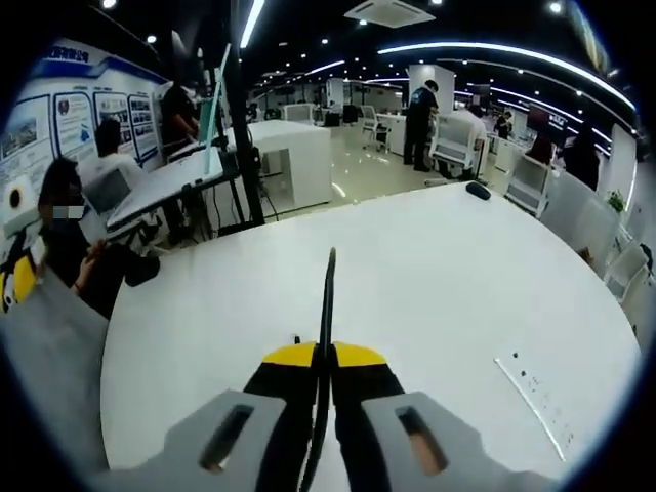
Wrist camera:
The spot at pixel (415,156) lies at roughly 2.90 m from the camera.
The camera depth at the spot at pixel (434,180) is 2.53 m.
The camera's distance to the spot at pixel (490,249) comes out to 0.37 m.
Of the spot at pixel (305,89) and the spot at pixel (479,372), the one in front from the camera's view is the spot at pixel (479,372).
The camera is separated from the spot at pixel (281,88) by 4.41 m.
